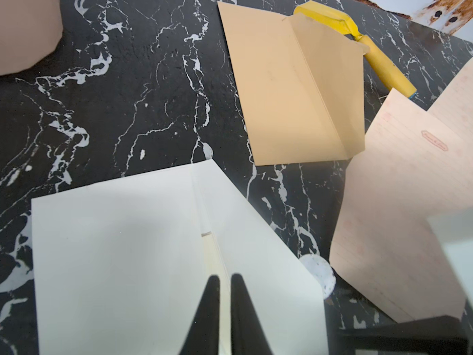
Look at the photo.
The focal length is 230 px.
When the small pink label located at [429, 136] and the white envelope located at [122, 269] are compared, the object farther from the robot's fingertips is the small pink label.
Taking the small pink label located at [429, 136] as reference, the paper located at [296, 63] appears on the left side in the photo.
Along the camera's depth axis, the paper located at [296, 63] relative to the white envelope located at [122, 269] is farther.
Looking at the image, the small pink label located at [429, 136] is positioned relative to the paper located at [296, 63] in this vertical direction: down.
